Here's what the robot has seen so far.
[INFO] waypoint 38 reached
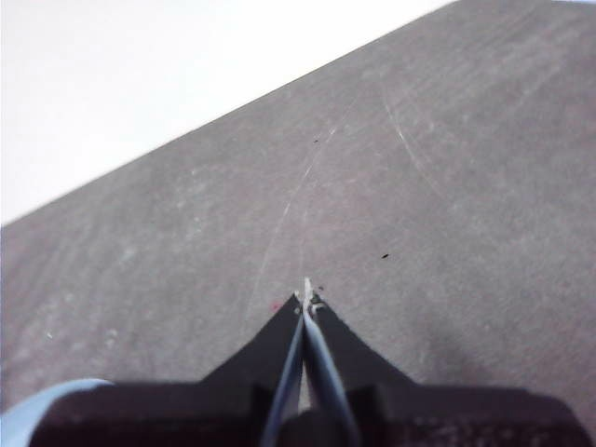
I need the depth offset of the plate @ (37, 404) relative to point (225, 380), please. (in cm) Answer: about 22 cm
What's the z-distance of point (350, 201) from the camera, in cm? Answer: about 38 cm
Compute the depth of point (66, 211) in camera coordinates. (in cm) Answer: about 67 cm
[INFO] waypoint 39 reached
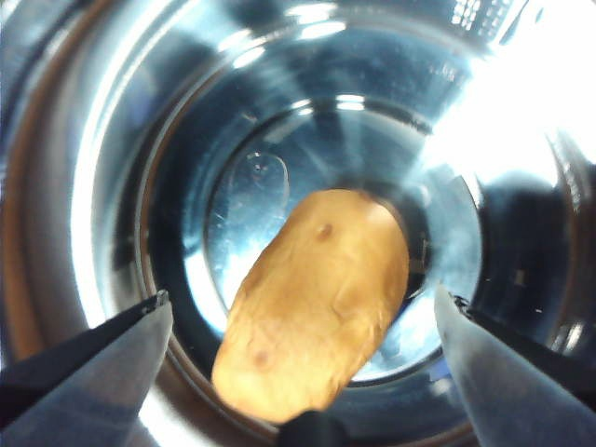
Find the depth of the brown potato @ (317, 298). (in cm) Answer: about 13 cm
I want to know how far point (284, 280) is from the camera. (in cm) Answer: about 14 cm
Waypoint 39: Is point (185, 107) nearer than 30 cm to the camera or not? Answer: yes
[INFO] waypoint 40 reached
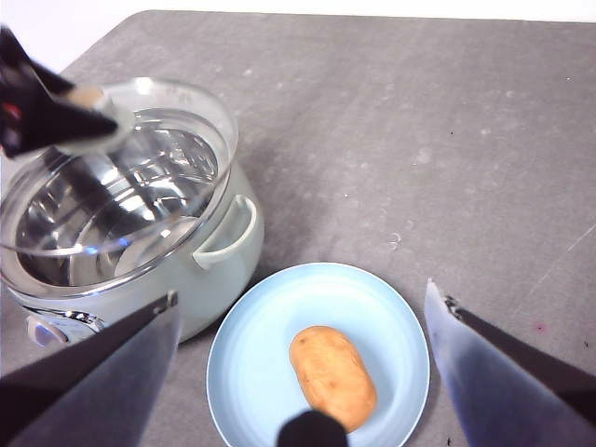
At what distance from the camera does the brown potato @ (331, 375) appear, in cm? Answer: about 33 cm
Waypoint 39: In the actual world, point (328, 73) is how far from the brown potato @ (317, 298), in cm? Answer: about 10 cm
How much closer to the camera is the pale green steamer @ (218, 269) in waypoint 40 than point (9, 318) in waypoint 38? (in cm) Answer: 9 cm
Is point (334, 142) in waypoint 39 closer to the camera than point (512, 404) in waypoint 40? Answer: no
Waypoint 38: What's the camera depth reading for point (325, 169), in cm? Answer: about 44 cm
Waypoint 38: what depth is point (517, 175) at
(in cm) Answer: about 31 cm
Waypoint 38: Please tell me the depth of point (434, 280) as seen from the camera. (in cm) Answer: about 27 cm
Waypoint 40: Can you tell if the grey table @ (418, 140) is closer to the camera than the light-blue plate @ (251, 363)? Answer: no
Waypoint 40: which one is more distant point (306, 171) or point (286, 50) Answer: point (286, 50)
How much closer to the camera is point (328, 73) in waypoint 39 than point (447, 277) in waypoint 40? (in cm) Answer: 24 cm
